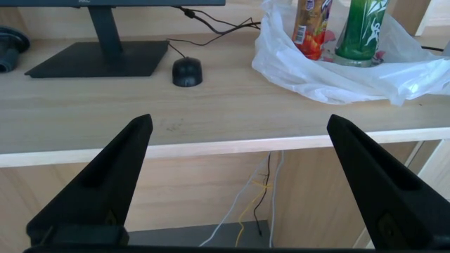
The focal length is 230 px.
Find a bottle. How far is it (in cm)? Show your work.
Pixel: (356, 46)
Edge pixels: (344, 27), (378, 35)
Size in the image = √((378 − 344)² + (35 − 27)²) = 35 px
Physical size ≈ 5.9 cm
Depth = focal length × physical size / size in the image = 230 × 5.9 / 35 = 38.8 cm
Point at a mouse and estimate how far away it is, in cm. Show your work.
Pixel: (186, 69)
Edge pixels: (172, 72), (202, 72)
Size in the image = 202 − 172 = 30 px
Physical size ≈ 4.8 cm
Depth = focal length × physical size / size in the image = 230 × 4.8 / 30 = 36.8 cm
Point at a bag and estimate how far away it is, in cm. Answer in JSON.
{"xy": [410, 76], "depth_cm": 24.0}
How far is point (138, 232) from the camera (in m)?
1.097
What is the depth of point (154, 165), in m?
0.891
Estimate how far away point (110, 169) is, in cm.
8.8
